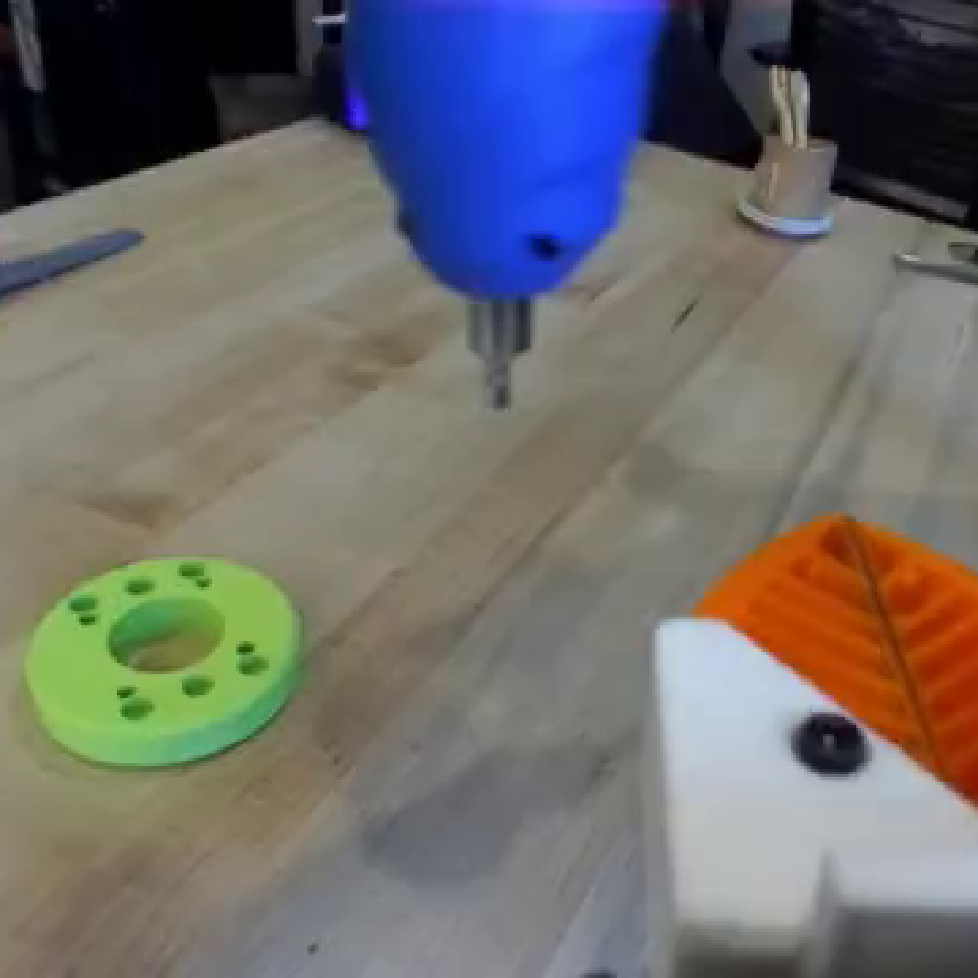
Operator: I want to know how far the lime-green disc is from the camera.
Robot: about 0.326m
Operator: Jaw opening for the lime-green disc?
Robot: about 0.088m
